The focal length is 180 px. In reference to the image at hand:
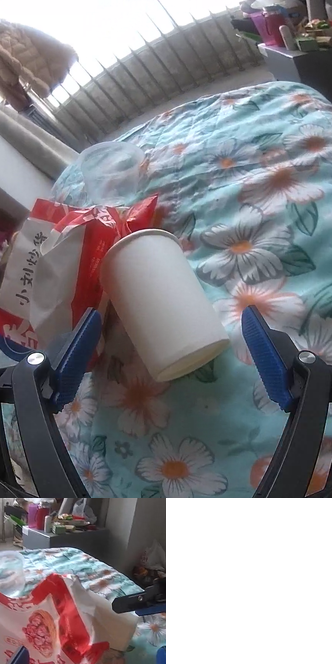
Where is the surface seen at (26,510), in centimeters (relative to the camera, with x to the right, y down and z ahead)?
(-53.0, -67.3, 156.1)

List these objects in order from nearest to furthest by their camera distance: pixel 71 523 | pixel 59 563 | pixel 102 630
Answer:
pixel 102 630 < pixel 59 563 < pixel 71 523

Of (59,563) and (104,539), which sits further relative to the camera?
(104,539)

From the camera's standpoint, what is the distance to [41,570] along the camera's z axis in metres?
0.39

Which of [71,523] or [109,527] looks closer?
[71,523]

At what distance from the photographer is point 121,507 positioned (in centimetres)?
135.7

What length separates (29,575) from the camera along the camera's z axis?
0.36m

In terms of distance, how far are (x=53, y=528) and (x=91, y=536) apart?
30.2 cm

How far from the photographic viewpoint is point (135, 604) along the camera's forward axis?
180 millimetres

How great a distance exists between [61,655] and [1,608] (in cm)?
10.0

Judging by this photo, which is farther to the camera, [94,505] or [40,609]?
[94,505]

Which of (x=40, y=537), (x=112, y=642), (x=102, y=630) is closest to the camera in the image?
(x=102, y=630)

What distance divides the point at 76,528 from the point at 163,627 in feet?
3.32

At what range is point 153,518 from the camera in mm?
1458

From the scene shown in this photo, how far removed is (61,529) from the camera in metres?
1.07

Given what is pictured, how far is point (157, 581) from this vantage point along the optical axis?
0.493 ft

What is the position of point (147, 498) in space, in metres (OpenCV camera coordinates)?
(0.505, -0.683, 1.291)

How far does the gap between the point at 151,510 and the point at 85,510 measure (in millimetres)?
562

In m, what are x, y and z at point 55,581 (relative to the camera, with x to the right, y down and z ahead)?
(-0.036, 0.000, 0.232)

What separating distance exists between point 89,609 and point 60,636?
0.198 feet

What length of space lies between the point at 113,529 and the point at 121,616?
1347 millimetres

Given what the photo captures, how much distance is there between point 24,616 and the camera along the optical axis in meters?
0.26

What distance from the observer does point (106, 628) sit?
8.62 inches
